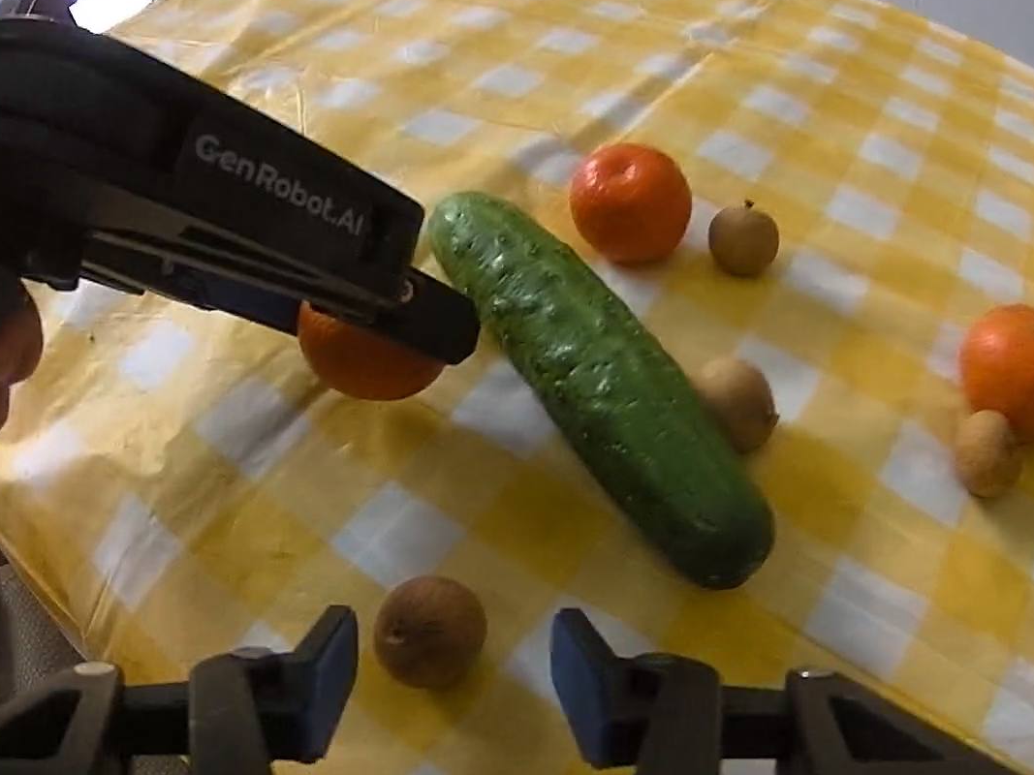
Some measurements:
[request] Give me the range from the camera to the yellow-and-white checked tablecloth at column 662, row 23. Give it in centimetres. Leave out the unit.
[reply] 35.8
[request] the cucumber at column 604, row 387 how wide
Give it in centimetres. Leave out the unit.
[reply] 3.6
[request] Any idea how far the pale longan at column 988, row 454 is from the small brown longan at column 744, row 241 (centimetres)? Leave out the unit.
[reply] 10.9
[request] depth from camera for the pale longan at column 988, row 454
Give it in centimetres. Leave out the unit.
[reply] 17.1
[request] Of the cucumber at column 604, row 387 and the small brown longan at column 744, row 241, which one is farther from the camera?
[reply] small brown longan
